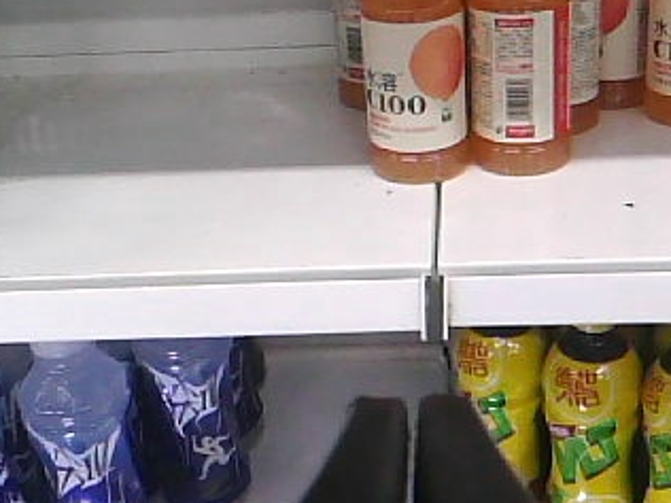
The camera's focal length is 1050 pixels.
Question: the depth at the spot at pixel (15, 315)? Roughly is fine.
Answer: about 585 millimetres

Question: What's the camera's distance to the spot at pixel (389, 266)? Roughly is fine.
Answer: about 566 millimetres

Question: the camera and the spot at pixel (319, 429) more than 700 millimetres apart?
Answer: yes

